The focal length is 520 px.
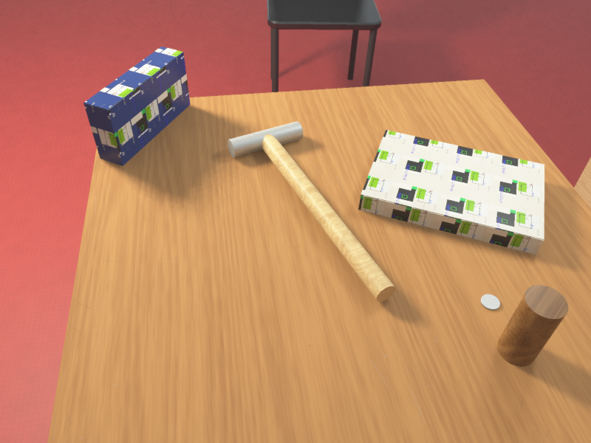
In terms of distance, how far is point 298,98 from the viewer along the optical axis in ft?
2.843

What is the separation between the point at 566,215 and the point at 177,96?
1.917ft

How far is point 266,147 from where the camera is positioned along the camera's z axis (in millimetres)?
737

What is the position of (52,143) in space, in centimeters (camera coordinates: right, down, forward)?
(-99.9, -32.0, 211.6)

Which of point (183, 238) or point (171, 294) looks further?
point (183, 238)

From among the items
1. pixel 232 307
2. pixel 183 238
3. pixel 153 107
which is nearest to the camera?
pixel 232 307

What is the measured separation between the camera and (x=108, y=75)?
2.511 meters

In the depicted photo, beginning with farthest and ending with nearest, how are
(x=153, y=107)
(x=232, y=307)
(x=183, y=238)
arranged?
(x=153, y=107)
(x=183, y=238)
(x=232, y=307)

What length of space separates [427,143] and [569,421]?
0.402m

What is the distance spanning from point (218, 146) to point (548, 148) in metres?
1.874

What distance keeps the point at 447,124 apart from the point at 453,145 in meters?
0.098

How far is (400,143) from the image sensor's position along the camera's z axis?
2.430 ft

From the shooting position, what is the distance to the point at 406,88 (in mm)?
900

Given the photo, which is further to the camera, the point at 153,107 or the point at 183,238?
the point at 153,107

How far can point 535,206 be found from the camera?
655 mm

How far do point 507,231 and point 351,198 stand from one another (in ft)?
0.655

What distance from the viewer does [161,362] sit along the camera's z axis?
0.513m

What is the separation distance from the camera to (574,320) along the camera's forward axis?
56.5 cm

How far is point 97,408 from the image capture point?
47.8 centimetres

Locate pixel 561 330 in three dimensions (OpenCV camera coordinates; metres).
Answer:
(0.286, 0.117, 0.555)

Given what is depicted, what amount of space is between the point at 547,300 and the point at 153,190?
489 millimetres

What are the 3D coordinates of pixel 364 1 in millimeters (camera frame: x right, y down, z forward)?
(281, -898, 2100)
